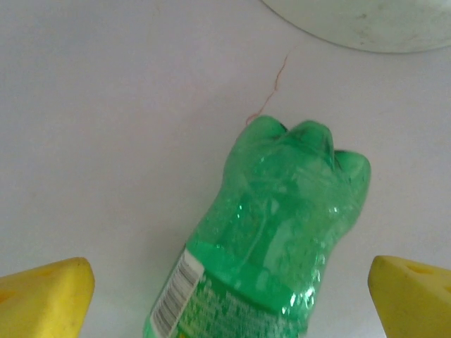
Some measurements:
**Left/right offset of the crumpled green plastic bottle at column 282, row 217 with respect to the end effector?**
19 mm right, approximately.

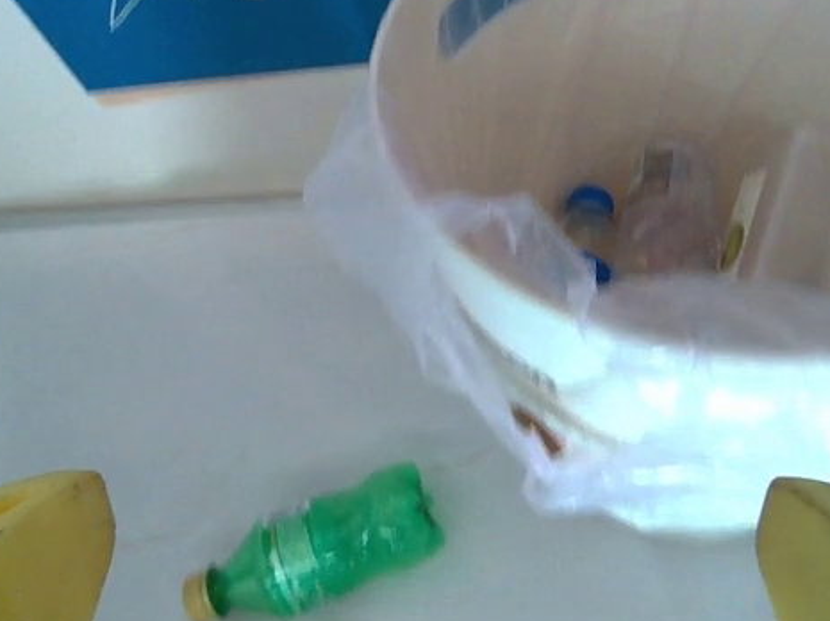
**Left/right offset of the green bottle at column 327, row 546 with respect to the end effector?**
61 mm left, approximately.

